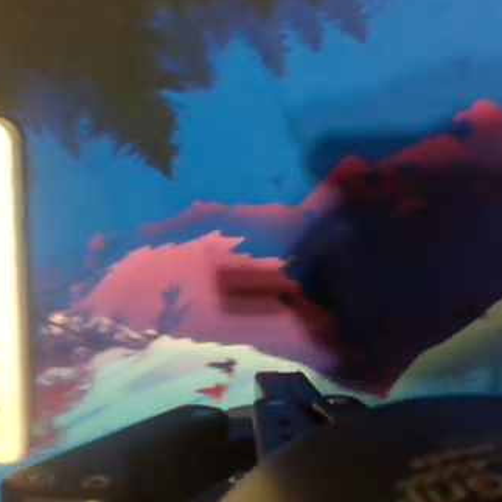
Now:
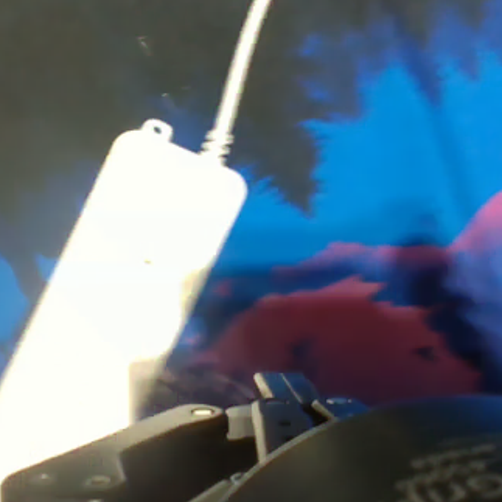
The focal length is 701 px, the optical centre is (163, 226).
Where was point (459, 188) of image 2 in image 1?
[310, 151]
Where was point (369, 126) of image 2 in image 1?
[222, 93]
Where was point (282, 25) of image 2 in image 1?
out of view
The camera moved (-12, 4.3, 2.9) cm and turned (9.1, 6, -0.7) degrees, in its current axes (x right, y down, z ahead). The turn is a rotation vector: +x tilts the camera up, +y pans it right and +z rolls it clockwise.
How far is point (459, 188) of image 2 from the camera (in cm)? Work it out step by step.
Match in image 1: (310, 151)
Lens distortion: small
Without the rotation = (310, 151) rotated by (-9.1, -6, 0.7) degrees = (234, 264)
Disparity in x = 234 − 459 = -225 px
Pixels from centre = 234 − 163 = 71 px
Depth = (focal length × move right − pixels from centre × move ahead) / disparity = (701 × (-12) − 71 × 2.9) / (-225) = (-8412 − 205.9) / (-225) = -8617.9 / (-225) = 38.3 cm
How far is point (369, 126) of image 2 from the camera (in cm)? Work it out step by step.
Match in image 1: (222, 93)
Lens distortion: small
Without the rotation = (222, 93) rotated by (-9.1, -6, 0.7) degrees = (149, 207)
Disparity in x = 149 − 369 = -220 px
Pixels from centre = 149 − 163 = -14 px
Depth = (focal length × move right − pixels from centre × move ahead) / disparity = (701 × (-12) − (-14) × 2.9) / (-220) = (-8412 − (-40.6)) / (-220) = -8371.4 / (-220) = 38.1 cm
